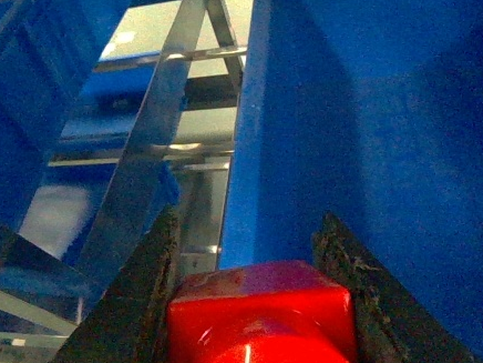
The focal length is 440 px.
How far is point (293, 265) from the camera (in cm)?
9.7
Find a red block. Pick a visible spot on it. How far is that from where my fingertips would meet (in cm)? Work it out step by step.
Where the fingertips would meet: at (244, 222), depth ≈ 10.1 cm
Red block: at (263, 323), depth ≈ 7.3 cm
Ahead = object depth - fingertip depth = 7.3 - 10.1 = -2.8 cm
Right of the fingertips ≈ 0.1 cm
Down from the fingertips ≈ 1.0 cm
Straight-line distance = √(ahead² + right² + down²) = √((-2.8)² + 0.1² + 1.0²) = 3.0 cm
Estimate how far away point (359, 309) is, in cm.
7.3
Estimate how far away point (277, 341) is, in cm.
6.6
